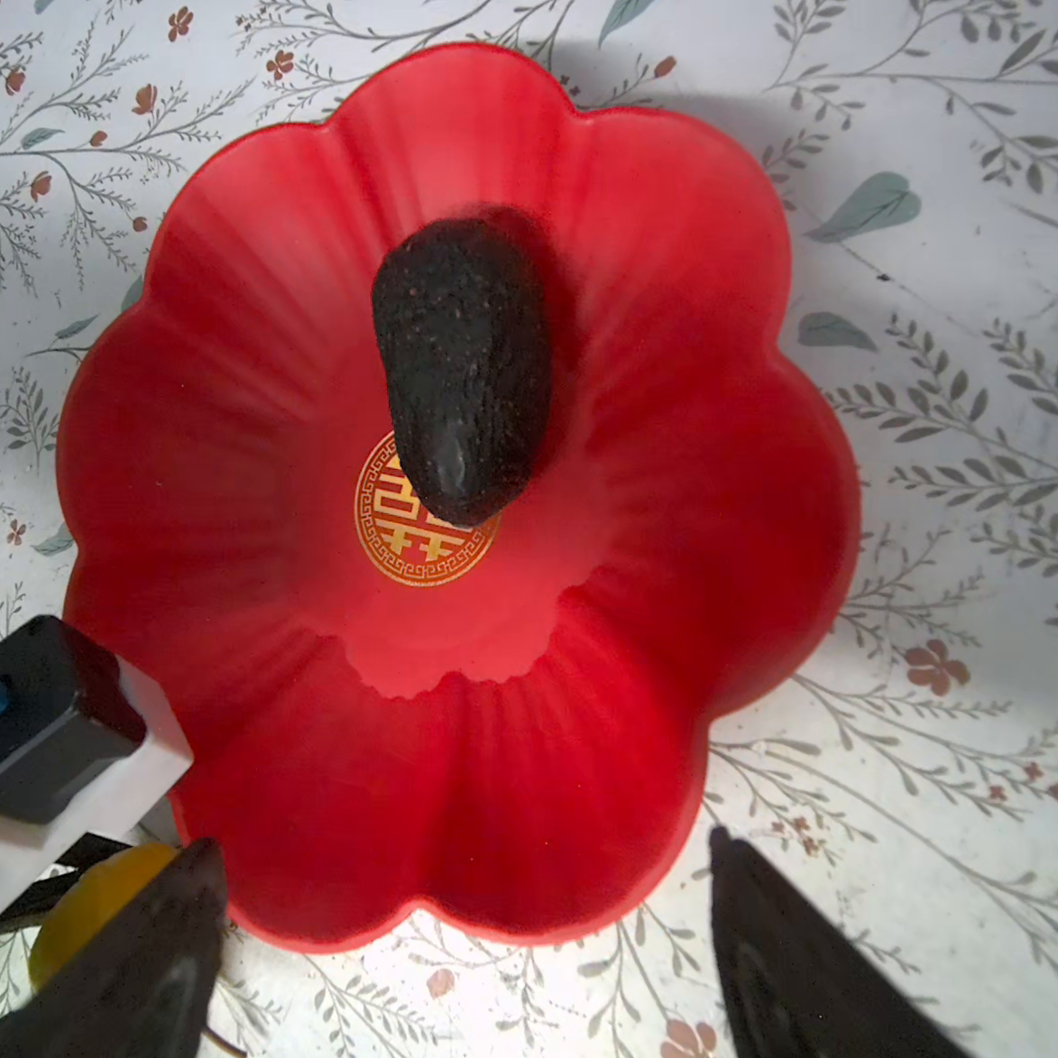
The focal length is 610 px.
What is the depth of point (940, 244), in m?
0.185
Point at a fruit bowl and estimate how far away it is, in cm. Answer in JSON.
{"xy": [445, 696], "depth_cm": 21.0}
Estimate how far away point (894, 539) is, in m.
0.179
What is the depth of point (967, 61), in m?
0.190
